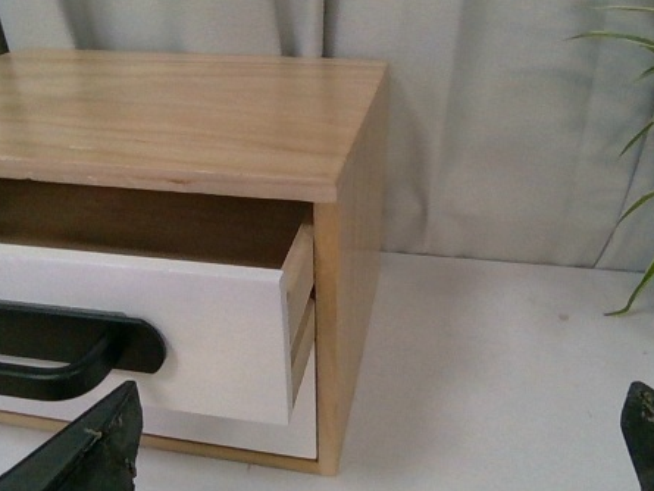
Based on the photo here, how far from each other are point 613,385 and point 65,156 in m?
0.428

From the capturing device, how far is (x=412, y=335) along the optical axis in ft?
1.690

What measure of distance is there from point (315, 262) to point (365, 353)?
220mm

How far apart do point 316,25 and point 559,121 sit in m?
0.232

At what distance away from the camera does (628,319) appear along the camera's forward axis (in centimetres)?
53.4

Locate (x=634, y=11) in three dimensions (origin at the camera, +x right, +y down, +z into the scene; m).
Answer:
(0.247, -0.188, 0.475)

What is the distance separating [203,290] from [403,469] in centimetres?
22.8

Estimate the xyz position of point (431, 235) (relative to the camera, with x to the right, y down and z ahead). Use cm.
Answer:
(11.0, -1.0, 61.7)

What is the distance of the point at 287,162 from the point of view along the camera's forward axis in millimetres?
296

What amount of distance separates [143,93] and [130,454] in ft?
1.219

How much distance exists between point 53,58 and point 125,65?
81mm

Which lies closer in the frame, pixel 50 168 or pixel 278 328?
pixel 278 328

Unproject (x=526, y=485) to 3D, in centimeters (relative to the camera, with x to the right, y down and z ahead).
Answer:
(13.1, 15.8, 37.9)

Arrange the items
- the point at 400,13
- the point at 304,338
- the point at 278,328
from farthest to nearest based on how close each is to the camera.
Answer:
the point at 400,13
the point at 304,338
the point at 278,328

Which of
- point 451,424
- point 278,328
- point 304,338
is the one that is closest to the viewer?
point 278,328

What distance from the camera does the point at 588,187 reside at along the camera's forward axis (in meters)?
0.557

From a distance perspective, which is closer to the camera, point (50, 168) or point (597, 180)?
point (50, 168)

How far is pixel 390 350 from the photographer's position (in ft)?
1.639

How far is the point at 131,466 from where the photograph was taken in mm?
94

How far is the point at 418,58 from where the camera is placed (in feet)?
1.680

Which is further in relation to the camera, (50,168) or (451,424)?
(451,424)

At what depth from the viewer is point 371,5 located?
496 millimetres

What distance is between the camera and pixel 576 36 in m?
0.488
